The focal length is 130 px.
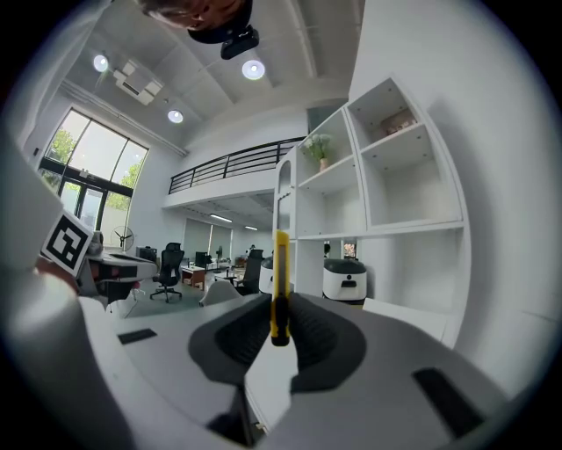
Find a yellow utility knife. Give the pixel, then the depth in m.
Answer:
[278,272], 0.109 m

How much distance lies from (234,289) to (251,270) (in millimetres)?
736

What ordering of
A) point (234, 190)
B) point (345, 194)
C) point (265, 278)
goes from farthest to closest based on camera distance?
point (234, 190) > point (265, 278) > point (345, 194)

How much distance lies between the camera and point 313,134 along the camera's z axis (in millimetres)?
706

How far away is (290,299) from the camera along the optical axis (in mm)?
102

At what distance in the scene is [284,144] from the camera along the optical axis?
283.6 centimetres

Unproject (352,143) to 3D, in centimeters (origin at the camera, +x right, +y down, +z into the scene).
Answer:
(30.1, -35.6, 47.5)

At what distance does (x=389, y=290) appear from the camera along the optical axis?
884 mm

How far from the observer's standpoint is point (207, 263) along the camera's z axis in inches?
211.88

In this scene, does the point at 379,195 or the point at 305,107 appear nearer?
the point at 379,195

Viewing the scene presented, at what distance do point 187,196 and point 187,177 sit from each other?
0.86 meters

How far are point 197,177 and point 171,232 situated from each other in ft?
8.31

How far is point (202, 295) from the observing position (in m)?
2.68

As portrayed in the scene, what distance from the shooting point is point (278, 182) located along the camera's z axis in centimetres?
101.4

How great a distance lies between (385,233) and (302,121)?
12.222ft

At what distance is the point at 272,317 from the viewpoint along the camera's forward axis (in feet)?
0.33

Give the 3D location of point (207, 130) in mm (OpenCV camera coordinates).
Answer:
(-2593, -3382, 3697)

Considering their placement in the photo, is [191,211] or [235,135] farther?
[191,211]
